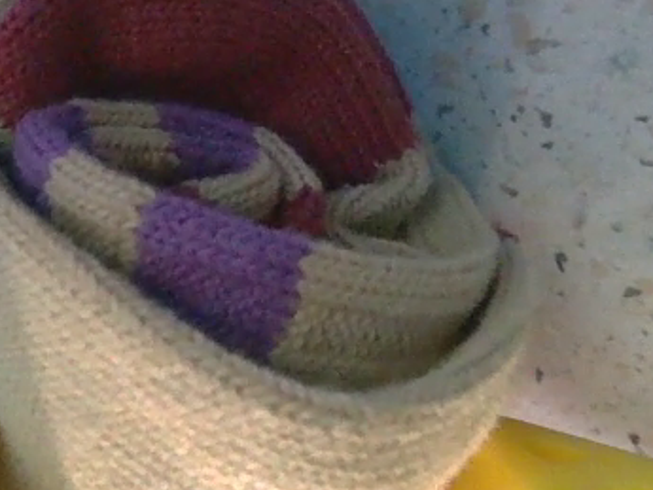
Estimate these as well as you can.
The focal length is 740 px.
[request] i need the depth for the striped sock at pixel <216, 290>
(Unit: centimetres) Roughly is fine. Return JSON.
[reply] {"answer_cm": 7}
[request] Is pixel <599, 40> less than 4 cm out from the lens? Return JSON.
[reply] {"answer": false}
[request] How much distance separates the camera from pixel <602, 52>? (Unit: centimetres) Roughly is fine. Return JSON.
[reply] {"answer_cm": 9}
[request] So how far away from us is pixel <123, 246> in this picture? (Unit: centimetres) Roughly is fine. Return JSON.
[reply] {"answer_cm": 7}
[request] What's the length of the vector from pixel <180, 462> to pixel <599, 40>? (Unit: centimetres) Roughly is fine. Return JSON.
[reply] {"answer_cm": 7}
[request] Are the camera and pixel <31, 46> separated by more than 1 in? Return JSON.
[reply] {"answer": true}
